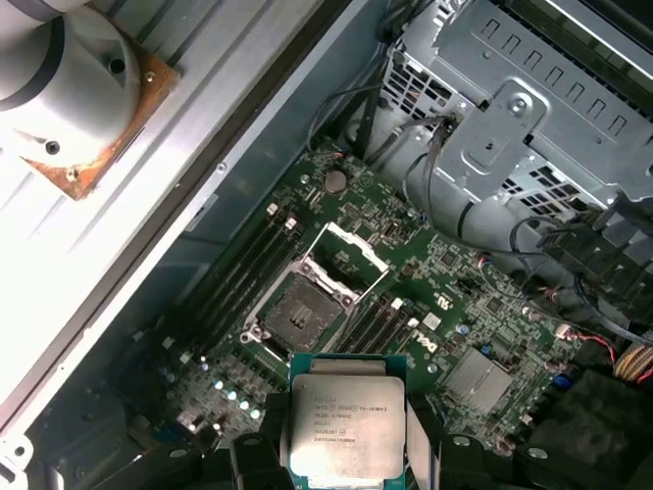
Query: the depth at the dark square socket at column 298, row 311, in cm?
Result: 36.3
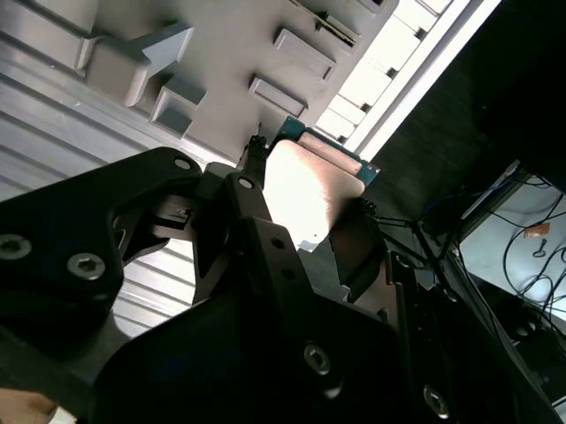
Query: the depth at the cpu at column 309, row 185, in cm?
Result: 14.3
